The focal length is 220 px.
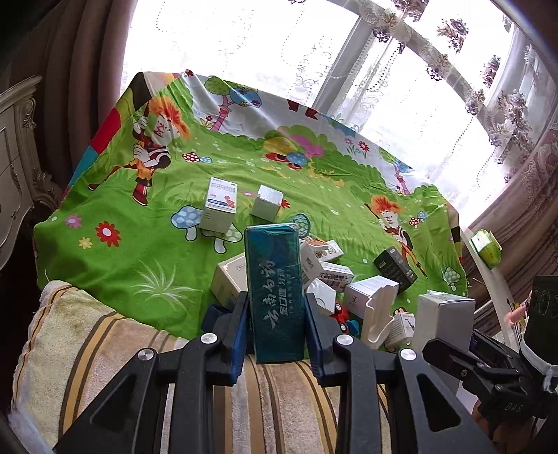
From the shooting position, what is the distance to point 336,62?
467mm

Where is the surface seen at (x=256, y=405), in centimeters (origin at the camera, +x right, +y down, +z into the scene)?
(-1.2, 10.8, 11.2)

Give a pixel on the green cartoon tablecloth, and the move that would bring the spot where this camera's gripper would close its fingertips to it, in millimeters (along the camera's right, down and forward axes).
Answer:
(140, 251), offset (-154, -23, 81)

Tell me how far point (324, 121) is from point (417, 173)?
0.386 m

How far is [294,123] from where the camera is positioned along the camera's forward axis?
542 mm

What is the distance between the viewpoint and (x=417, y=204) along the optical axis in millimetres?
539

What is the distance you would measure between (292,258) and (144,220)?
22.5cm

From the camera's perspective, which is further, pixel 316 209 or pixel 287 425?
pixel 316 209

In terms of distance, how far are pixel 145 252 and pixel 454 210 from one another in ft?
2.402

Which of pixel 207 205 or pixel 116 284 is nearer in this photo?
pixel 116 284

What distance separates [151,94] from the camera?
0.896ft

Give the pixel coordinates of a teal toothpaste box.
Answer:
(274,290)

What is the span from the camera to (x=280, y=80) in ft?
1.673

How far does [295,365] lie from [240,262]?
0.111 metres

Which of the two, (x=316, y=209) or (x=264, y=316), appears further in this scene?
(x=316, y=209)

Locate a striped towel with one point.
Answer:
(105, 353)

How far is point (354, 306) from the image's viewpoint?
10.30 inches

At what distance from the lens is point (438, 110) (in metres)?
0.493

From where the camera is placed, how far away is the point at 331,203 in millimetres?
462

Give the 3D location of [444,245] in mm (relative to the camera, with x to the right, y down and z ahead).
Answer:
(472, 10, 464)
